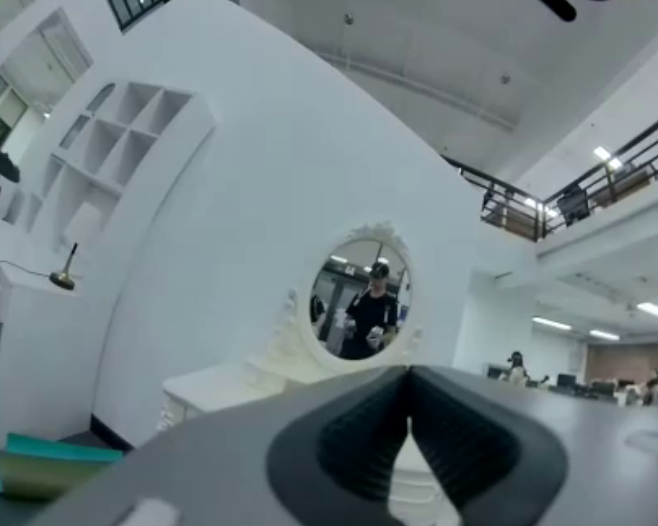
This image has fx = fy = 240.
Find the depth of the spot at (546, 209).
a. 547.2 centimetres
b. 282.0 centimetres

b

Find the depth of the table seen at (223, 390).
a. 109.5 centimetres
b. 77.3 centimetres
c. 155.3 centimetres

b

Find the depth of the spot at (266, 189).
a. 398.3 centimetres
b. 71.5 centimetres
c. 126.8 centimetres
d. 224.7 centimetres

c

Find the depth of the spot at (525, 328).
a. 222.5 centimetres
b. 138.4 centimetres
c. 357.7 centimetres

c

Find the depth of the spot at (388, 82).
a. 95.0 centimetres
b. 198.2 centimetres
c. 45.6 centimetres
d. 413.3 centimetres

d

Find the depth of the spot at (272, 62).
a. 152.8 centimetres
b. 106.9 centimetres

a

